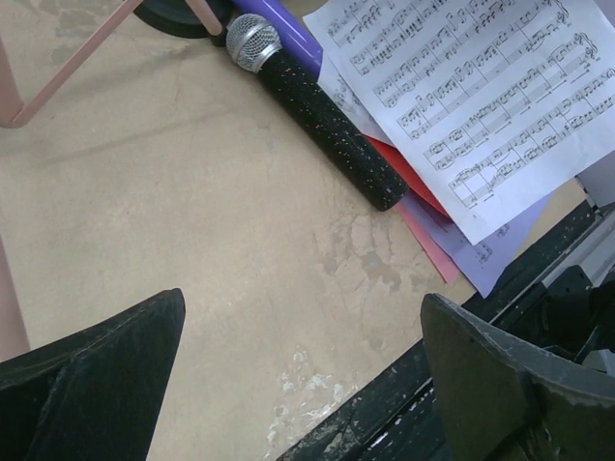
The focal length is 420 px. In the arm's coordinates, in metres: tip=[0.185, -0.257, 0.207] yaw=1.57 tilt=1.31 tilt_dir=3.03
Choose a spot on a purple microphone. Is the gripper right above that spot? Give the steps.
Purple microphone: pixel (301, 45)
Where the gripper would land: (204, 366)
Offset right in the picture ≈ 0.049 m
Offset up in the picture ≈ 0.310 m
Picture right, in the arm's axes = (cos(yaw), sin(yaw)) = (cos(1.57), sin(1.57)) = (0.001, 1.000)
Picture up, in the arm's axes = (-sin(yaw), cos(yaw)) = (-1.000, 0.001)
Move = offset right × picture right + offset up × picture up = 0.049 × (0.001, 1.000) + 0.310 × (-1.000, 0.001) = (-0.310, 0.049) m
Goal = tip + move = (0.185, -0.257) + (-0.310, 0.049) = (-0.125, -0.208) m
Length of the move = √((-0.310)² + 0.049²) = 0.314 m
Lined up (within 0.02 m)? 0.314 ≥ 0.02, so no
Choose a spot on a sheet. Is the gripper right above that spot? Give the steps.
Sheet: pixel (503, 86)
Where the gripper would land: (204, 366)
Offset right in the picture ≈ 0.219 m
Offset up in the picture ≈ 0.247 m
Picture right, in the arm's axes = (cos(yaw), sin(yaw)) = (cos(1.57), sin(1.57)) = (0.001, 1.000)
Picture up, in the arm's axes = (-sin(yaw), cos(yaw)) = (-1.000, 0.001)
Move = offset right × picture right + offset up × picture up = 0.219 × (0.001, 1.000) + 0.247 × (-1.000, 0.001) = (-0.247, 0.219) m
Goal = tip + move = (0.185, -0.257) + (-0.247, 0.219) = (-0.062, -0.038) m
Length of the move = √((-0.247)² + 0.219²) = 0.330 m
Lined up (within 0.02 m)? 0.330 ≥ 0.02, so no
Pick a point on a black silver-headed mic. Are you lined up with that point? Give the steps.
Black silver-headed mic: pixel (258, 54)
Where the gripper would land: (204, 366)
Offset right in the picture ≈ 0.006 m
Offset up in the picture ≈ 0.275 m
Picture right, in the arm's axes = (cos(yaw), sin(yaw)) = (cos(1.57), sin(1.57)) = (0.001, 1.000)
Picture up, in the arm's axes = (-sin(yaw), cos(yaw)) = (-1.000, 0.001)
Move = offset right × picture right + offset up × picture up = 0.006 × (0.001, 1.000) + 0.275 × (-1.000, 0.001) = (-0.275, 0.006) m
Goal = tip + move = (0.185, -0.257) + (-0.275, 0.006) = (-0.090, -0.251) m
Length of the move = √((-0.275)² + 0.006²) = 0.275 m
Lined up (within 0.02 m)? 0.275 ≥ 0.02, so no
